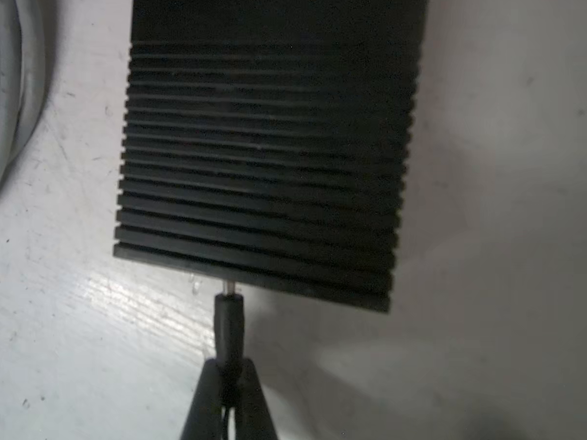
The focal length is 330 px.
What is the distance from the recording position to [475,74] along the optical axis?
9.0 cm

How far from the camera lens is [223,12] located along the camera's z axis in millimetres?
72

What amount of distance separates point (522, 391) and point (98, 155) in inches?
5.41

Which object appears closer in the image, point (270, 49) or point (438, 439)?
point (270, 49)

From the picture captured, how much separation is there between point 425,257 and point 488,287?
1.6 centimetres

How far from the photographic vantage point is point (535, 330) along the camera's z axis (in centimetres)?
9.8

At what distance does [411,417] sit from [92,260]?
0.11 meters

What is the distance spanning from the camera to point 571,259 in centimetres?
9.5

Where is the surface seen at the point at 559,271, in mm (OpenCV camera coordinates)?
(63, 11, 95)

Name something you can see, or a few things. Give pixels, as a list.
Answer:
- black barrel plug (229, 320)
- ribbed black switch (268, 154)

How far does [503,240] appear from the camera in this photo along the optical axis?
95mm

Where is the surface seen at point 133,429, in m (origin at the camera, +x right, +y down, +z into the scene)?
(-0.058, 0.070, 0.115)

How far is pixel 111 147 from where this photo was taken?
0.331 feet

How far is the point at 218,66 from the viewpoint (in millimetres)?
73

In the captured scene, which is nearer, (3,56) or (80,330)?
(3,56)

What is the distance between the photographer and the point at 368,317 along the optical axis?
101 mm
